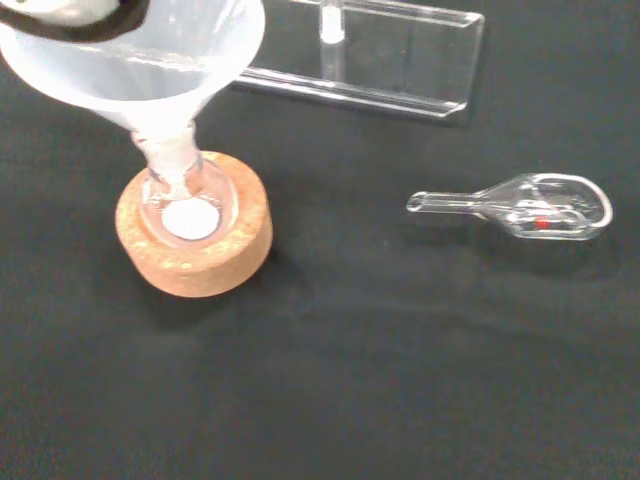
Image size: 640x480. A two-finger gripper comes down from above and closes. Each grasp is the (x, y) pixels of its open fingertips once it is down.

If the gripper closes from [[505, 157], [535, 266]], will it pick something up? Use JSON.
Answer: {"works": true}

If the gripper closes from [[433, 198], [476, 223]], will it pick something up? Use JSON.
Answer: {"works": false, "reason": "finger_hits_object"}

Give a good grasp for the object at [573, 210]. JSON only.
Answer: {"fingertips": [[511, 167], [524, 252]]}

